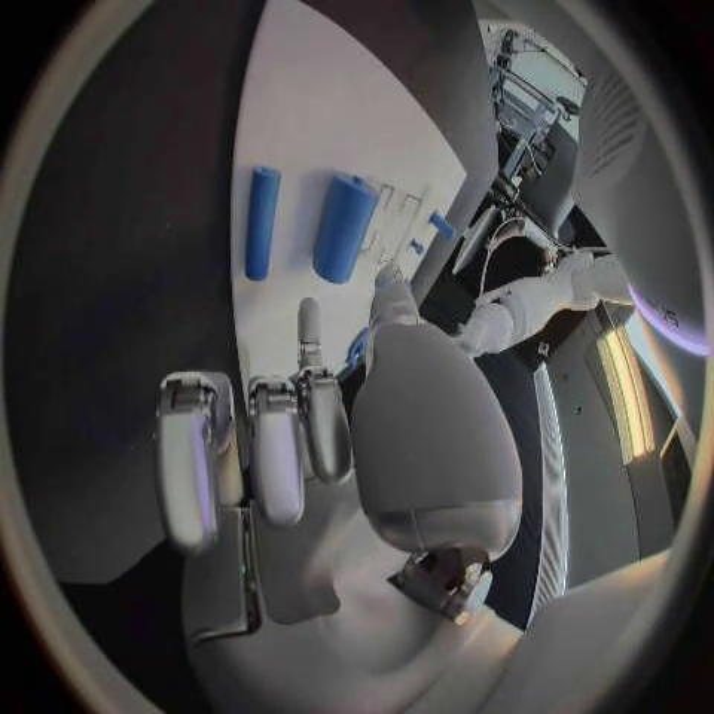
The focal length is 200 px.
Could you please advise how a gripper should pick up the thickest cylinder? Grip it gently around its curved sides
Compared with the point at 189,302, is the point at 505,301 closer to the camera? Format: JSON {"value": false}
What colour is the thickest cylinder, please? Blue
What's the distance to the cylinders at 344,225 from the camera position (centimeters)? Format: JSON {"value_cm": 11.5}
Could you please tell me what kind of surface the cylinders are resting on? A flat, pale surface
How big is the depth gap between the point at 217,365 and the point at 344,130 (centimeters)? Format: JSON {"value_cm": 4.5}
